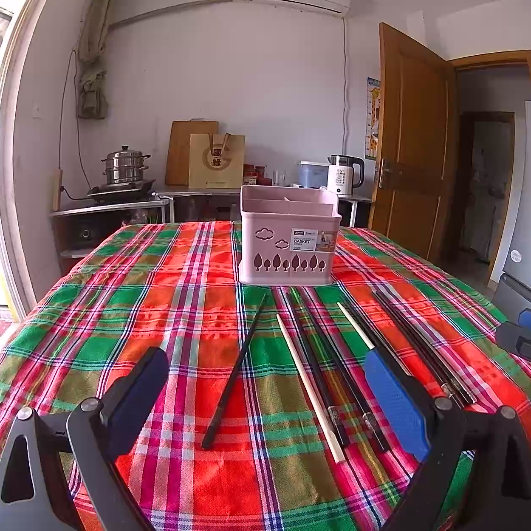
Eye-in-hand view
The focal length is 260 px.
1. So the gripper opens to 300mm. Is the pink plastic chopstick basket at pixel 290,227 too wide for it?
no
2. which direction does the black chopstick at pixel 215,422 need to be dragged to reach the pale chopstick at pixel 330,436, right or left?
right
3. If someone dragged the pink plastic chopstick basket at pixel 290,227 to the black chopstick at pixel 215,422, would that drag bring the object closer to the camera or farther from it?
closer
